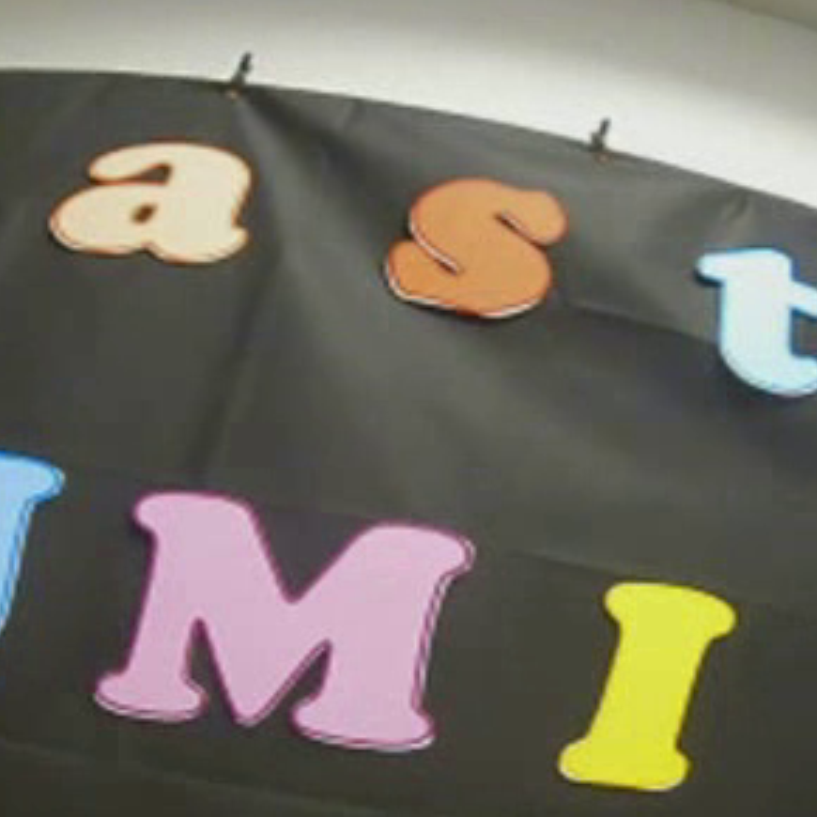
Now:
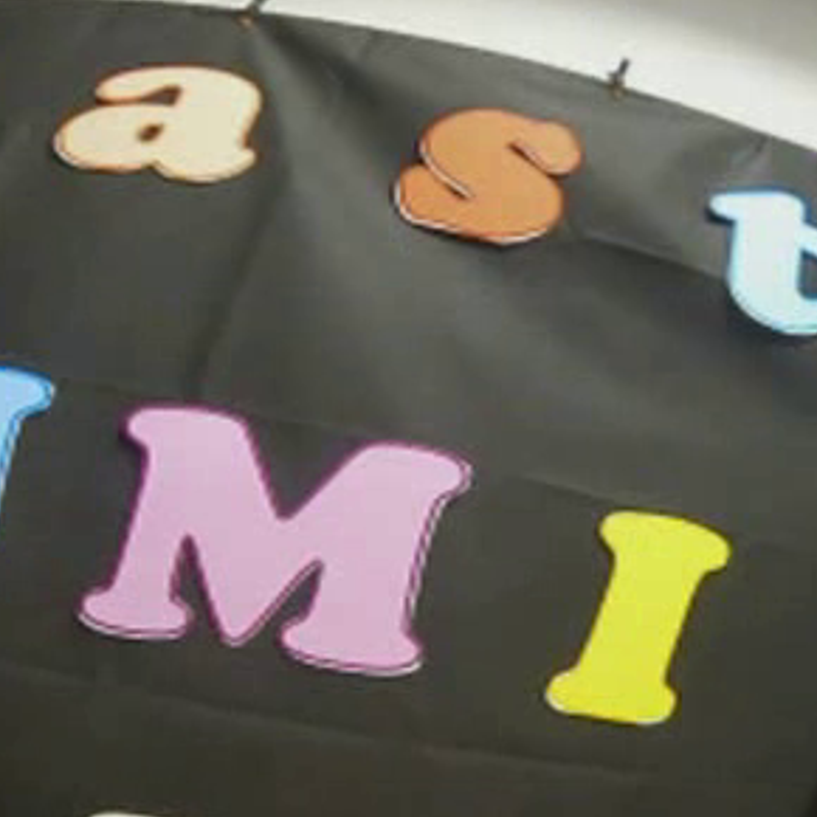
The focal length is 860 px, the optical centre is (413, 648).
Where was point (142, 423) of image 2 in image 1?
[150, 509]
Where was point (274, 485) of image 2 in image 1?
[281, 568]
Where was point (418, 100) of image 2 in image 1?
[404, 170]
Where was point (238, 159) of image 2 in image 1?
[230, 238]
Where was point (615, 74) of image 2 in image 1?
[597, 135]
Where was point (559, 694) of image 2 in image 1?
[571, 764]
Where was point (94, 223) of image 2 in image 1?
[93, 308]
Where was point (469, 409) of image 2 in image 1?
[469, 486]
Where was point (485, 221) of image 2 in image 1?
[477, 295]
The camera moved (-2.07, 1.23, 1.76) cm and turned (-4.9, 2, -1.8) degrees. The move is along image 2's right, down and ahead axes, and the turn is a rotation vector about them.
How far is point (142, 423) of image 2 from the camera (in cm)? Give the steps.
In image 1: (150, 509)
Lens distortion: too large to triangulate
Depth by eye ≈ 78.2 cm
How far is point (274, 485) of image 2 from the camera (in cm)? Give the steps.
In image 1: (281, 568)
Lens distortion: too large to triangulate
Depth by eye ≈ 81.3 cm
